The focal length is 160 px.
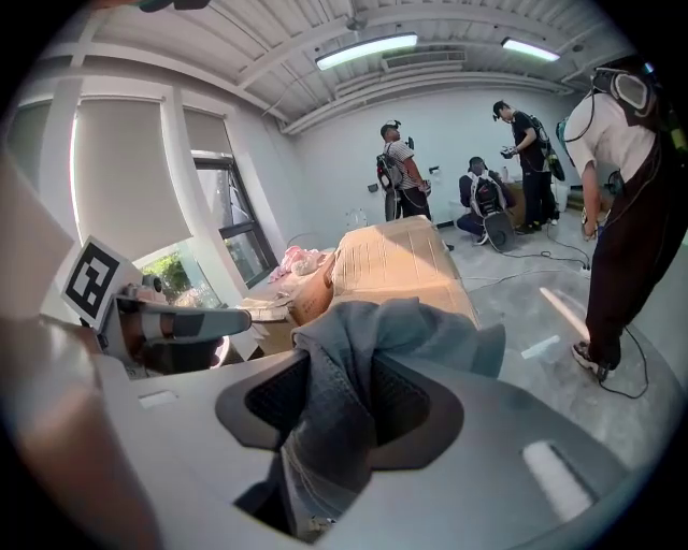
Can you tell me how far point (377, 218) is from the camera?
2945 millimetres

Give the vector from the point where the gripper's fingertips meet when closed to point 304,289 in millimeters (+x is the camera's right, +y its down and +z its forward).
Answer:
(-185, 39, 696)

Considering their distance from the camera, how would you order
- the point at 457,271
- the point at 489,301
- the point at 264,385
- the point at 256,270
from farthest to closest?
1. the point at 256,270
2. the point at 489,301
3. the point at 457,271
4. the point at 264,385

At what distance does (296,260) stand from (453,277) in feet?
2.943

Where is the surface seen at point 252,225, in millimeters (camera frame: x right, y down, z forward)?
(-1095, -561, 1768)

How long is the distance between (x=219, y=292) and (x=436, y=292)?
5.253 feet

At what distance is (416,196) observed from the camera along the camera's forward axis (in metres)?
1.633

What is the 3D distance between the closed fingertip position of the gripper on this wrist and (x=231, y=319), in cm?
10.6

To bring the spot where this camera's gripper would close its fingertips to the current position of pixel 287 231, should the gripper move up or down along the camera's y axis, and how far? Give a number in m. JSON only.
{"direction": "up", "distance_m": 0.559}

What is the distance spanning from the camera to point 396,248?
2.461ft

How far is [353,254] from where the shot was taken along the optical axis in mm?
832

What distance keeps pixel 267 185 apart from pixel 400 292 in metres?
1.934

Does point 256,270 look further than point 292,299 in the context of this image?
Yes

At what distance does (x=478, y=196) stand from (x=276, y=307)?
6.833ft

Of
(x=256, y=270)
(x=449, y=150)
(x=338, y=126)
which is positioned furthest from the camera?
(x=338, y=126)

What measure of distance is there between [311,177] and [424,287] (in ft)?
9.998

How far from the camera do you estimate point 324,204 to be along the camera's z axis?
3.012 meters

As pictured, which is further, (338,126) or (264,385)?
(338,126)

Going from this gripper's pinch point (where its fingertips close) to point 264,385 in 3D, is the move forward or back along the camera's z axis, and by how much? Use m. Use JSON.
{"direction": "back", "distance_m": 0.045}

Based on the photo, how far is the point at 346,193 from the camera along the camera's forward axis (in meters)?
2.856

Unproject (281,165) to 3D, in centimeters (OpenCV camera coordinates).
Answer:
(-91.1, -156.2, 206.2)

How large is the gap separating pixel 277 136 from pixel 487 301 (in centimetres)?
338.5

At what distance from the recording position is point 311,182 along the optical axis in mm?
2864

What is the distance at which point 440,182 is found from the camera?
2.408 m

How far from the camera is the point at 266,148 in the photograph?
1766mm

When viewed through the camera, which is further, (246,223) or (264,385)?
(246,223)

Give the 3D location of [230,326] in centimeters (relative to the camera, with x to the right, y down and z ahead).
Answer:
(-10.9, 5.3, 13.5)
